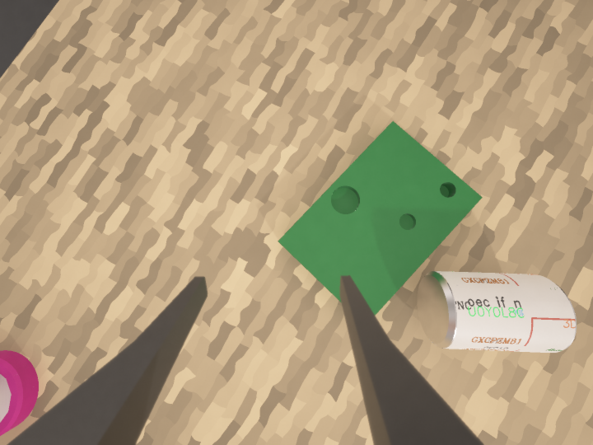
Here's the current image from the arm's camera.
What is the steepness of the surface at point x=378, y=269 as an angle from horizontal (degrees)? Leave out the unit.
0

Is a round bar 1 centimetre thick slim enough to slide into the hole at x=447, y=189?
yes

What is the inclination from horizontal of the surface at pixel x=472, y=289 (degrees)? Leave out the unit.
39

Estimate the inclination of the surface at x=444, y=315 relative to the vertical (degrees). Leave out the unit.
0

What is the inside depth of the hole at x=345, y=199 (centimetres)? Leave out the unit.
1

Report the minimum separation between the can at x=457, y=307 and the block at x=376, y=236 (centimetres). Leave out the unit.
1

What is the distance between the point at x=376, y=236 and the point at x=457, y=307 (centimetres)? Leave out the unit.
10

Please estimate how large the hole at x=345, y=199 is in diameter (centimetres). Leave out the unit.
3

